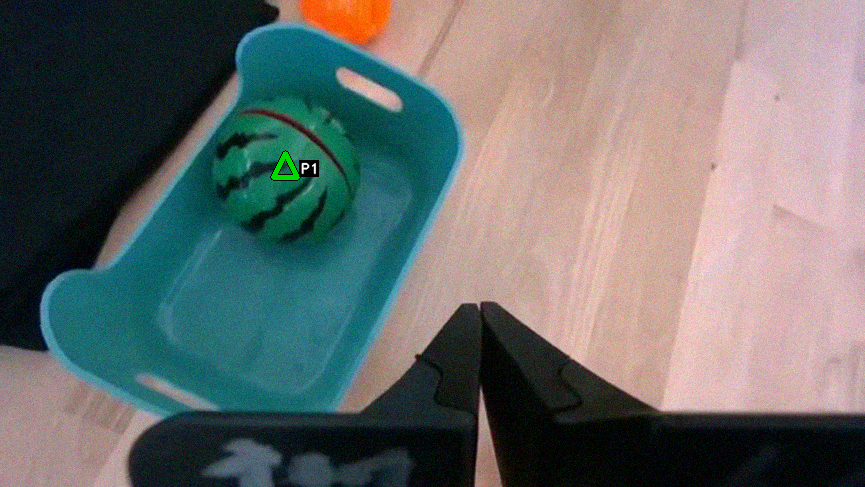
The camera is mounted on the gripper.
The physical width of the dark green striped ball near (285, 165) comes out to 2.2 inches.
